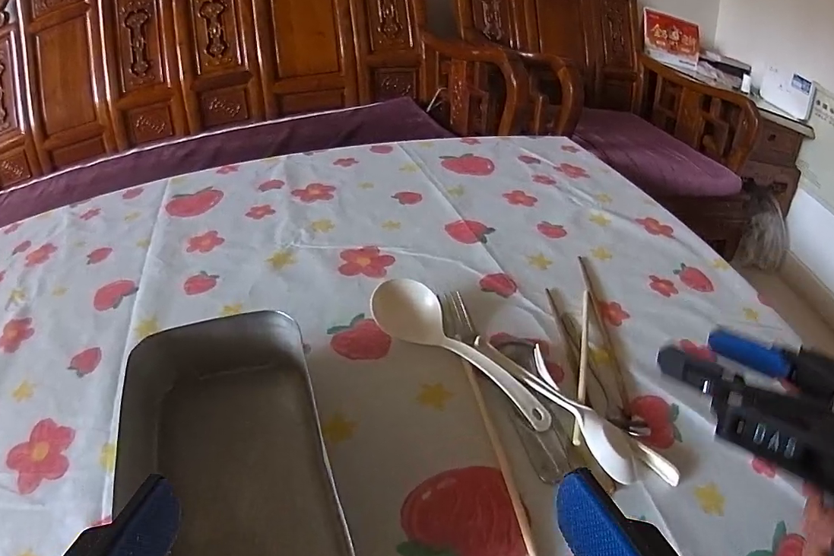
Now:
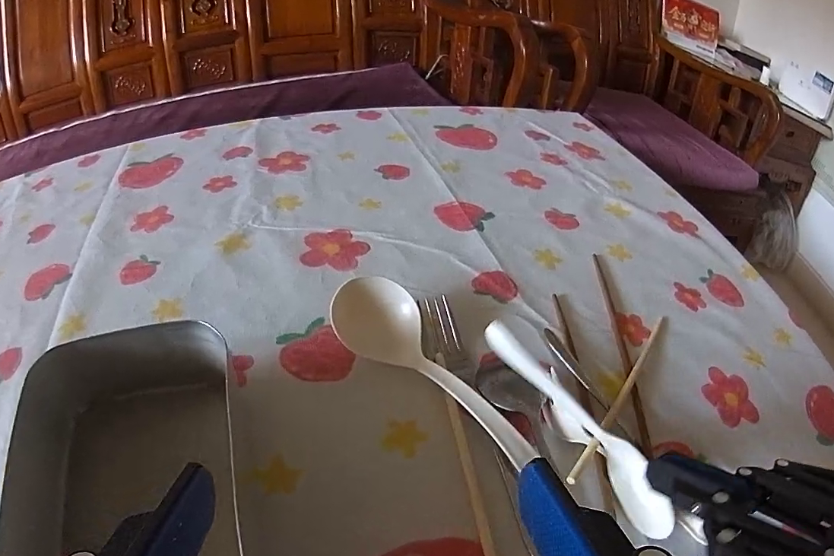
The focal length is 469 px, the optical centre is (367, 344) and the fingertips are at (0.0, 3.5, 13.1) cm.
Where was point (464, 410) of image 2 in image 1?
[479, 371]
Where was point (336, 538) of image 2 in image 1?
[388, 470]
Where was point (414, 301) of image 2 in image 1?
[435, 296]
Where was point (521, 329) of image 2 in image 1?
[520, 317]
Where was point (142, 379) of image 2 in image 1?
[223, 361]
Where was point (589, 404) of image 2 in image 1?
[577, 370]
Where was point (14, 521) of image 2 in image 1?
[124, 477]
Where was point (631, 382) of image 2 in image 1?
[611, 353]
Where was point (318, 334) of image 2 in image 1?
[360, 324]
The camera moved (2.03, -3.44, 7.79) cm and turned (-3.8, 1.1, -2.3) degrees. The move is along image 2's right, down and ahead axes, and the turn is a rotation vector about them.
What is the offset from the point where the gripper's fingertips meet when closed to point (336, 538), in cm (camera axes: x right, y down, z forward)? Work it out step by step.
Same point in image 1: (388, 470)
Lens distortion: too large to triangulate
Depth: about 21.6 cm
Right of the camera: about -1.6 cm
Down from the camera: about 9.5 cm
Offset = (right, down, depth) - fingertips = (-1.6, 9.5, 21.6) - (0.0, 3.5, 13.1) = (-1.6, 6.0, 8.5) cm
Between the fingers? no
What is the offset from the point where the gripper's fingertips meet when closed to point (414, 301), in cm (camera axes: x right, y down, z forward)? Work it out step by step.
Same point in image 1: (435, 296)
Lens distortion: small
With the camera's turn undone = (435, 296) rotated by (3.8, -1.1, 2.3) degrees = (429, 267)
Shift in y = 267 - 301 = -34 px
Pixels from centre = 267 - 344 = -77 px
Depth = (focal length * move down - pixels from centre * move ahead) / shift = (469 * (-3.44) - (-77) * 7.79) / (-34) = (-1613.36 - (-599.83)) / (-34) = -1013.53 / (-34) = 29.8 cm
Right of the camera = (x - centre x) * depth / focal length = (414 - 367) * 29.8 / 469 = 3.0 cm
Down from the camera = (y - centre y) * depth / focal length = (301 - 344) * 29.8 / 469 = -2.7 cm
Offset = (right, down, depth) - fingertips = (3.0, -2.7, 29.8) - (0.0, 3.5, 13.1) = (3.0, -6.2, 16.7) cm
Between the fingers? no
